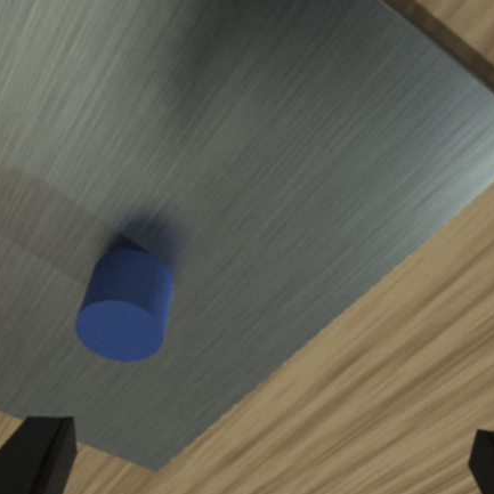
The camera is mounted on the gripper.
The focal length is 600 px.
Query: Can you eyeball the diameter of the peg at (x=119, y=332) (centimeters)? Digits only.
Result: 2.4
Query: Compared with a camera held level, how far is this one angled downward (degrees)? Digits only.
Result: 52
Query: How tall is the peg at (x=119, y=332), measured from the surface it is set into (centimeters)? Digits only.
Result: 2.1
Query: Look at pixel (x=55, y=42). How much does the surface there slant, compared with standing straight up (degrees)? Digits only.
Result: 90
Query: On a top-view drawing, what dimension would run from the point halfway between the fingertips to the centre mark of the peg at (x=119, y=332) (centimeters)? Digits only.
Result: 4.5
